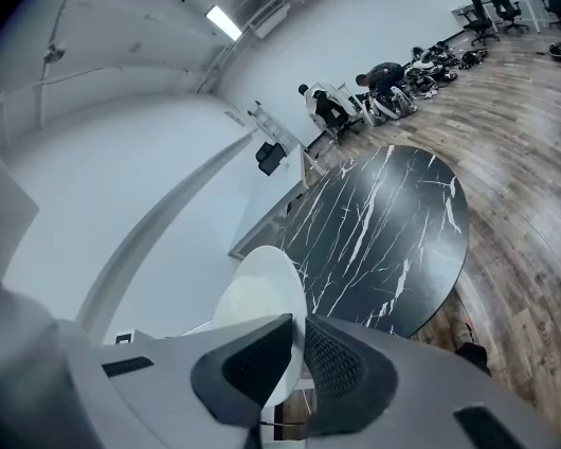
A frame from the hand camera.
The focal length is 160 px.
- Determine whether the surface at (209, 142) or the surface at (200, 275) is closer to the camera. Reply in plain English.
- Comparing the surface at (209, 142) and the surface at (200, 275), the smaller distance from the camera belongs to the surface at (200, 275).
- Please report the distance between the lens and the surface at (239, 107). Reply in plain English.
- Measured from the camera, the surface at (239, 107) is 3.8 metres away.
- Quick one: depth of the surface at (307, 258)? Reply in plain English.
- The distance between the lens and the surface at (307, 258) is 0.5 metres.
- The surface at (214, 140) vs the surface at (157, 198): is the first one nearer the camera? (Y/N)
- N
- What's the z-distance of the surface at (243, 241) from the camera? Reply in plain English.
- The surface at (243, 241) lies at roughly 1.4 metres from the camera.
